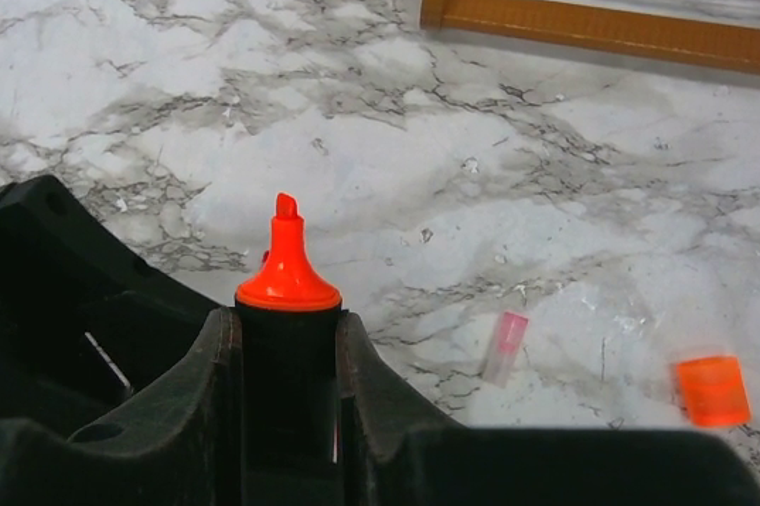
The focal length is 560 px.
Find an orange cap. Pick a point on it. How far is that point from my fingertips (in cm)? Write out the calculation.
Where the fingertips would meet: pixel (293, 327), depth ≈ 14.9 cm
Orange cap: pixel (712, 385), depth ≈ 26.6 cm
Ahead = object depth - fingertip depth = 26.6 - 14.9 = 11.7 cm
Right of the fingertips ≈ 19.8 cm
Down from the fingertips ≈ 4.4 cm
Distance = √(ahead² + right² + down²) = √(11.7² + 19.8² + 4.4²) = 23.4 cm
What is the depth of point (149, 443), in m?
0.066
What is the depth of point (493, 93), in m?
0.308
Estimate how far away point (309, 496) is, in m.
0.145
